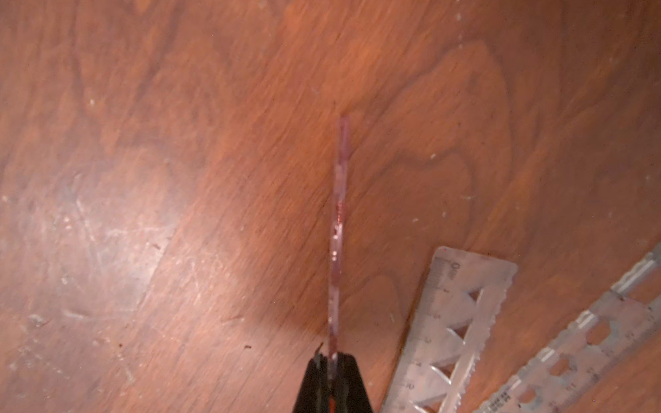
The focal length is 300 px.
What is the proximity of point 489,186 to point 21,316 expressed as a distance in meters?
0.155

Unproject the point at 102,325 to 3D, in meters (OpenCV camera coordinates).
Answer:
(-0.075, 0.037, 0.100)

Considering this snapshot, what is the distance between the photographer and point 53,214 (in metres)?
0.089

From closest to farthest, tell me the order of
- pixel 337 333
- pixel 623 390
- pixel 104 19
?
pixel 104 19
pixel 337 333
pixel 623 390

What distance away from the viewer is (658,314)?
0.117m

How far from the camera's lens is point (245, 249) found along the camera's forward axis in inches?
3.79

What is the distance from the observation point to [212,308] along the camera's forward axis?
0.101m

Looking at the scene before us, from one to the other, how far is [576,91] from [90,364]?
179 millimetres

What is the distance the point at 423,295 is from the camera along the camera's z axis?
0.106 meters

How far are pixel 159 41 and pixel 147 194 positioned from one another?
3.9 cm

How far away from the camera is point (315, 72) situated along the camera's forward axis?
8.4 cm

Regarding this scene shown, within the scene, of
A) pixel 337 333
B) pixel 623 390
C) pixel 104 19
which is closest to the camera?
pixel 104 19

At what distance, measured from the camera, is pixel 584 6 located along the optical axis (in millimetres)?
85

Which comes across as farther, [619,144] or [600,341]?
[600,341]

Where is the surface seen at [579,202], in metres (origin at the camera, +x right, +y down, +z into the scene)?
(0.086, -0.001, 0.101)

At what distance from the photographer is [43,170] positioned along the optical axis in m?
0.086

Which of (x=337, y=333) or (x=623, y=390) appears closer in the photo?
(x=337, y=333)

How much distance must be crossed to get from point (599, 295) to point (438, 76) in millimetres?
103

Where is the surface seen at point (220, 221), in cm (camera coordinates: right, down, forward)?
(-3.4, 0.4, 9.3)

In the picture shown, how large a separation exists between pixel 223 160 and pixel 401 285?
7.0cm

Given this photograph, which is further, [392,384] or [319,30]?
[392,384]

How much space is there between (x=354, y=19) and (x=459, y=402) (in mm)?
137

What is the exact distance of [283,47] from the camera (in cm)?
8.2
